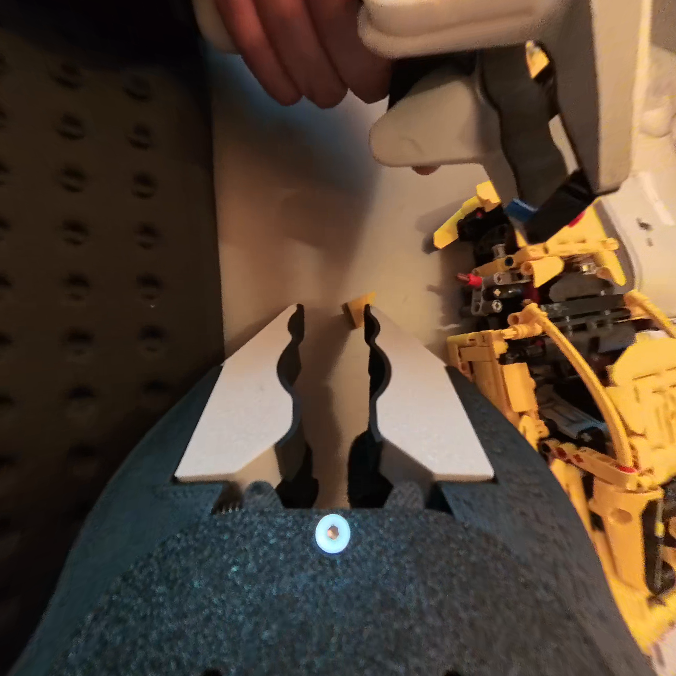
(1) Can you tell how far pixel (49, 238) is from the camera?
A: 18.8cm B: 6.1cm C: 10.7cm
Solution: C
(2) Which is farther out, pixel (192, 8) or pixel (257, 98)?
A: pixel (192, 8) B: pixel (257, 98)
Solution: B
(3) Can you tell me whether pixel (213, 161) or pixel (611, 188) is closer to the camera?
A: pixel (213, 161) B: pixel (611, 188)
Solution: B
